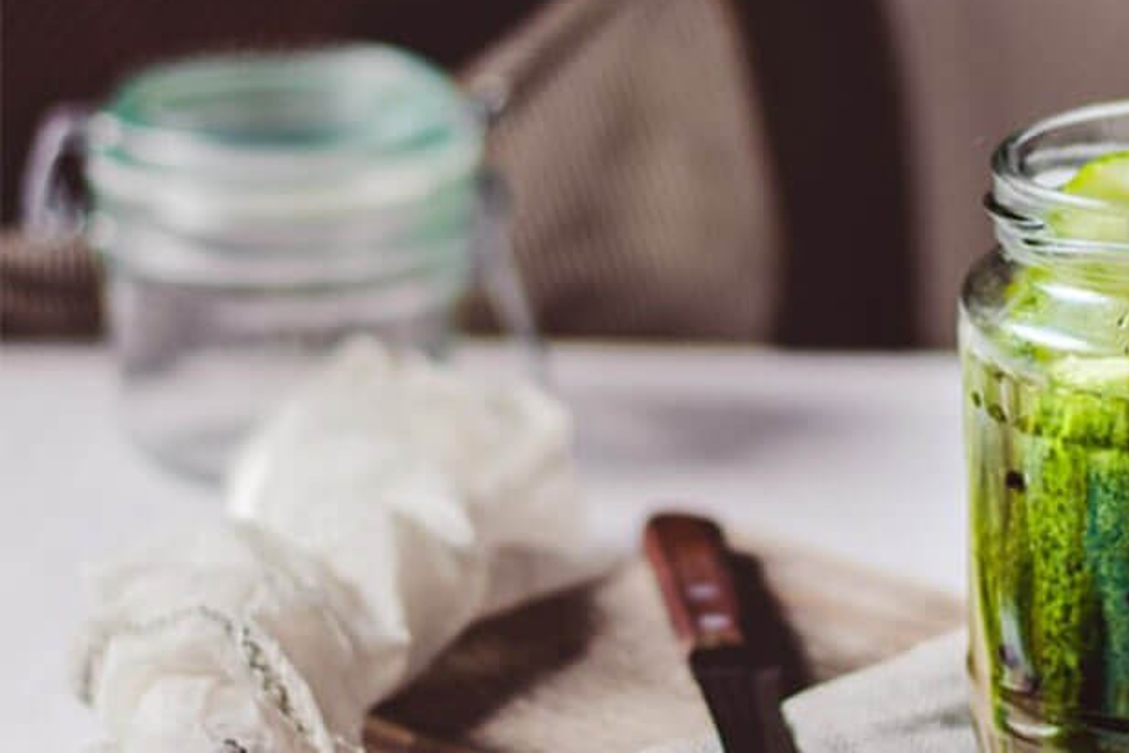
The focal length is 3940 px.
Guess how far the wooden knife handle near (694, 579) is from the lens. Measure in cm. Roughly is fine. Spell it out.
eighty-six centimetres
Guess how far pixel (779, 588) is from the lens. Measure in cm. Roughly is fine. Spell it out.
eighty-eight centimetres
Guess how far pixel (17, 496) is from the lens. Measure in cm. Roughly is fine. Spell it out.
ninety-seven centimetres
Guess how far pixel (894, 92) is from the lens. Measure in cm. Roughly is fine. Spell it out.
one hundred eighteen centimetres
Guess how far pixel (239, 355) is from the lens. Measure in cm. Roughly is fine. Spell it out.
one hundred two centimetres
How much distance lies between the wooden knife handle near (694, 579) and pixel (17, 496), point to point in cm? Roughly is fine. Spell it out.
twenty-one centimetres
Please give distance of pixel (239, 355) from pixel (779, 588). Measure in cm. Roughly is fine. Spell it out.
twenty-one centimetres
